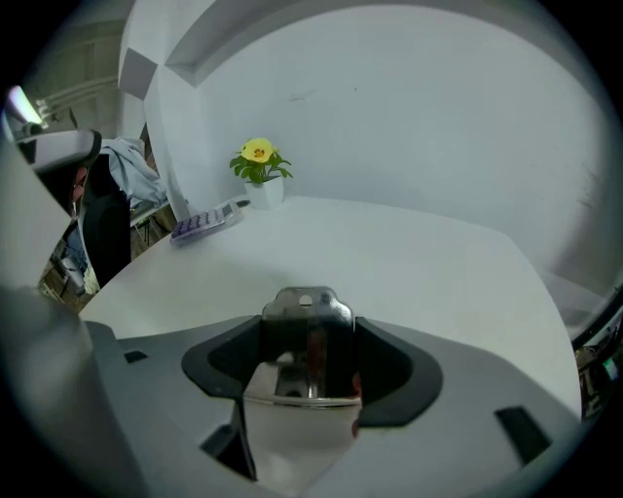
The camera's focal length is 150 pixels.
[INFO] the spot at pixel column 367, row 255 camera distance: 193mm
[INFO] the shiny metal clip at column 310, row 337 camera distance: 95mm
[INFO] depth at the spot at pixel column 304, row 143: 421mm
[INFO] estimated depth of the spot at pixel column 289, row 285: 161mm
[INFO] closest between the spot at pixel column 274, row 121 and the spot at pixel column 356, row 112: the spot at pixel column 356, row 112
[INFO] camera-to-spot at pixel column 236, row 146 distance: 526mm
